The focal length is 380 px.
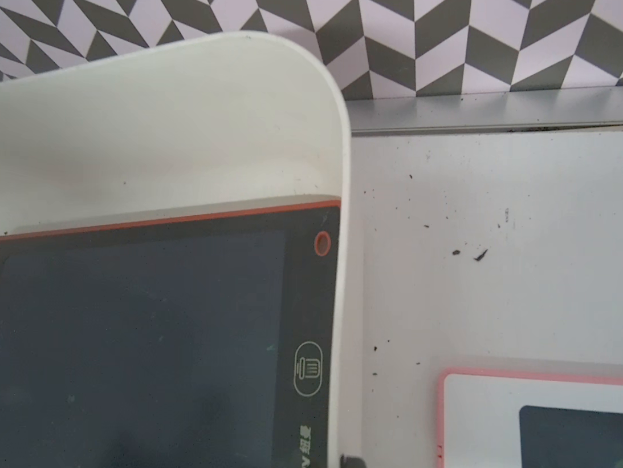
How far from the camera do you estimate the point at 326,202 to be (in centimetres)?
18.3

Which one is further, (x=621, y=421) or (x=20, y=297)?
(x=20, y=297)

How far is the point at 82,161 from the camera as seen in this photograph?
0.189 metres

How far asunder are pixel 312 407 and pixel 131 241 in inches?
4.12

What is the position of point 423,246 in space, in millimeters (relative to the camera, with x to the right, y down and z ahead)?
(53, 6, 185)

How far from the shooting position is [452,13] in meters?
0.185

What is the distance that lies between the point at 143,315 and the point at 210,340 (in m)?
0.032

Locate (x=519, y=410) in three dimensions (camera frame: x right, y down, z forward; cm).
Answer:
(8.2, 6.5, 15.0)

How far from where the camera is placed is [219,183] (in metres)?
0.180

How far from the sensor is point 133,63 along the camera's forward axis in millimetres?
158

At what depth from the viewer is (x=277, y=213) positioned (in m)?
0.172

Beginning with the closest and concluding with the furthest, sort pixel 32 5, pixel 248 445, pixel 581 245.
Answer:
pixel 248 445 < pixel 581 245 < pixel 32 5

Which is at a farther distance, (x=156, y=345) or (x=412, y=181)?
(x=412, y=181)

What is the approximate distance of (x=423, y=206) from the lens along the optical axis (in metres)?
0.193

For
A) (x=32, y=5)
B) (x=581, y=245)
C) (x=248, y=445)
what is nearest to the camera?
(x=248, y=445)

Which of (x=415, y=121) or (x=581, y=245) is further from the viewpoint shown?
(x=415, y=121)

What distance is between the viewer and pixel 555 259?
0.175 m

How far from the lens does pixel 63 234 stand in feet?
0.609

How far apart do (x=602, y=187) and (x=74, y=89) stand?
0.801ft

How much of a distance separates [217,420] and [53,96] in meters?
0.151

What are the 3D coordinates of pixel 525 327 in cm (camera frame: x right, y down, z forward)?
(9.1, 3.8, 16.4)

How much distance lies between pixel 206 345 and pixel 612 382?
6.18 inches

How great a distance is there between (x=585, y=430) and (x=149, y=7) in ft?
0.869
